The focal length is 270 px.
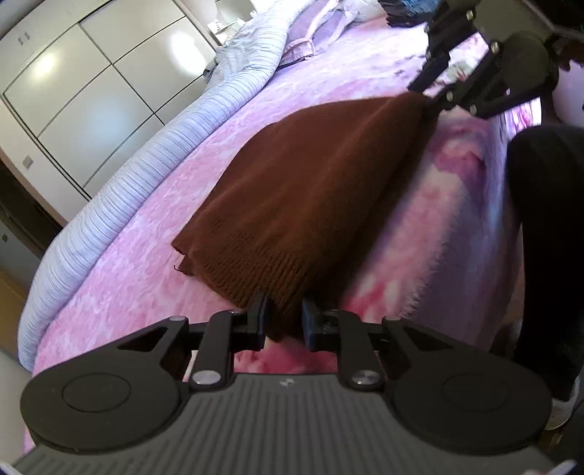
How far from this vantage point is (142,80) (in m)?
1.466

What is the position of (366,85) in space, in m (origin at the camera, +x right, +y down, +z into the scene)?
(0.140, -0.260, 0.415)

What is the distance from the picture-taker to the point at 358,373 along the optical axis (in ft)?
0.203

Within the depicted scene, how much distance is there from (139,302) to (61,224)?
1534mm

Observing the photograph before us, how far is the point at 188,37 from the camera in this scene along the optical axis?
1.534 metres

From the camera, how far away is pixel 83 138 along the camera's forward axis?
1322 mm

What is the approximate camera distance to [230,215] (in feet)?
0.787

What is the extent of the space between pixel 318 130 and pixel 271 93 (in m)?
0.647

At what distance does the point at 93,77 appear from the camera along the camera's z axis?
1.240 meters

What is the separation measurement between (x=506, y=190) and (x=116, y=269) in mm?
691

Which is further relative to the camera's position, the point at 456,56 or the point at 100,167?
the point at 100,167

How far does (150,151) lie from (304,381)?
0.874m

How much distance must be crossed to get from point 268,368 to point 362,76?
0.535m

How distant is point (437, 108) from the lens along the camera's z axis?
0.719 feet

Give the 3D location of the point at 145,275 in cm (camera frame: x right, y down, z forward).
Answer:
(-22.7, 6.8, 39.0)

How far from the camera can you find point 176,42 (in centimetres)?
150.6

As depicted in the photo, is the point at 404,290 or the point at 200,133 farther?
the point at 200,133

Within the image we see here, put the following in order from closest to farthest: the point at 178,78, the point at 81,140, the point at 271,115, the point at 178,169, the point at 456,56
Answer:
the point at 456,56 → the point at 271,115 → the point at 178,169 → the point at 81,140 → the point at 178,78

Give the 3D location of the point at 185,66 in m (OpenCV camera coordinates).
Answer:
(-0.741, -1.214, 1.617)

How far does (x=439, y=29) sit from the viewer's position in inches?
7.36

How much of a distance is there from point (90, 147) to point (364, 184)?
6.131 feet

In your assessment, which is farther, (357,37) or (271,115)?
(357,37)

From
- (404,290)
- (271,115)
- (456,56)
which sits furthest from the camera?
(271,115)
